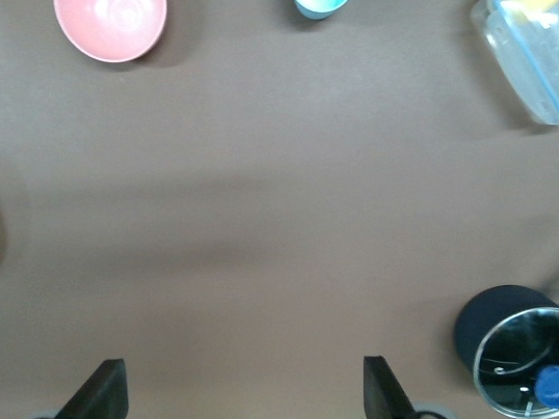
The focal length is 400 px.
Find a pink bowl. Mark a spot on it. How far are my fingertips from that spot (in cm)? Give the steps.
Where the fingertips would meet: pixel (247, 362), depth: about 16.4 cm
Pink bowl: pixel (110, 7), depth: about 51.9 cm
Ahead = object depth - fingertip depth = 51.9 - 16.4 = 35.5 cm
Right of the fingertips: about -20.2 cm
Down from the fingertips: about -33.2 cm
Total distance = sqrt(ahead^2 + right^2 + down^2) = sqrt(35.5^2 + (-20.2)^2 + (-33.2)^2) = 52.6 cm
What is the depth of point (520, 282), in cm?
60.1
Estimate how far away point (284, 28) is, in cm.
53.1
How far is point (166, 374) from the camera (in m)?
0.658
